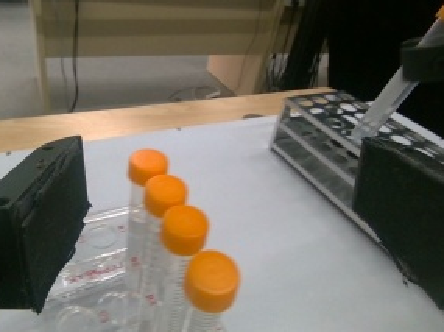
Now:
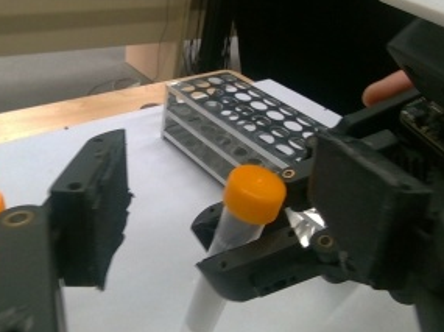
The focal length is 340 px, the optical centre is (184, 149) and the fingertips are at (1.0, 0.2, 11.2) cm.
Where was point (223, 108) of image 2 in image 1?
[344, 126]
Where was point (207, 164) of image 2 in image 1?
[316, 179]
